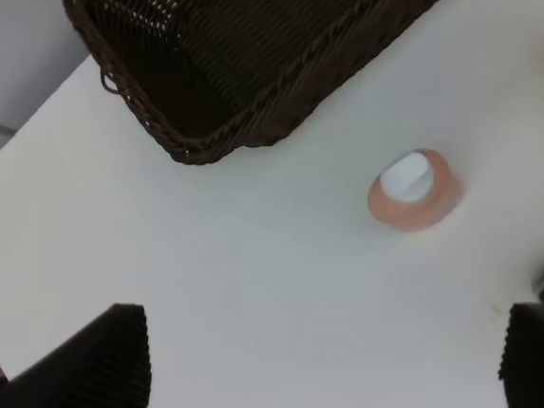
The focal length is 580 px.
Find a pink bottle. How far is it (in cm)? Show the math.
Location: (415, 191)
Edge pixels: (377, 217), (450, 170)
Apparent size = sqrt((450 - 377)^2 + (217 - 170)^2) = 87 px
Actual size ≈ 5.2 cm
Depth = focal length * actual size / apparent size = 580 * 5.2 / 87 = 34.7 cm
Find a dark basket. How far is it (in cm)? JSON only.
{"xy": [219, 142], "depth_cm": 36.6}
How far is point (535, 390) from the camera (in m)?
0.101
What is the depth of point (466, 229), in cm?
40.2
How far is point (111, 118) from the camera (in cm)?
51.4
